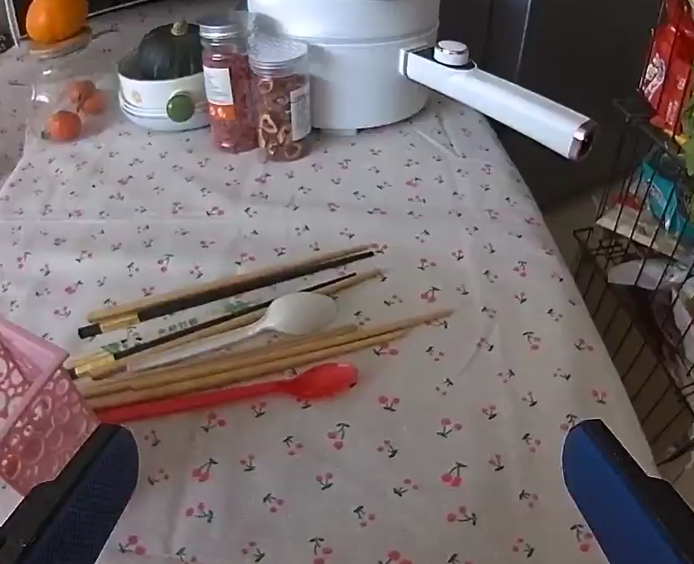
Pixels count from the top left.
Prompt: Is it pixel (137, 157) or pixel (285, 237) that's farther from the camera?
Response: pixel (137, 157)

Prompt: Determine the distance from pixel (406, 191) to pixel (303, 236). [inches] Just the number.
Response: 4.6

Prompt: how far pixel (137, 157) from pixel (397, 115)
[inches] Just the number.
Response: 11.6

